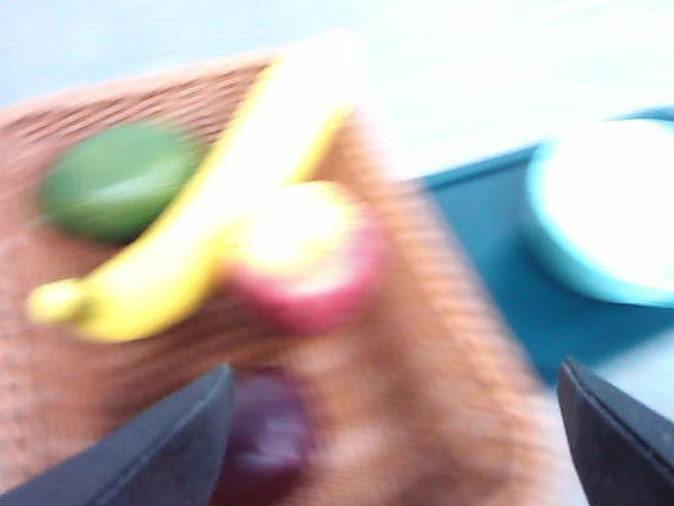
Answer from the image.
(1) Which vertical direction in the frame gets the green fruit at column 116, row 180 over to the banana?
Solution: down
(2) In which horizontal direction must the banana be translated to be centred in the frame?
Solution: right
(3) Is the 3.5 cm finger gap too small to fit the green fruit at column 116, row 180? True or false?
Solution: True
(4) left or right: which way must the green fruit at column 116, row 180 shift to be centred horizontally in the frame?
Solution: right
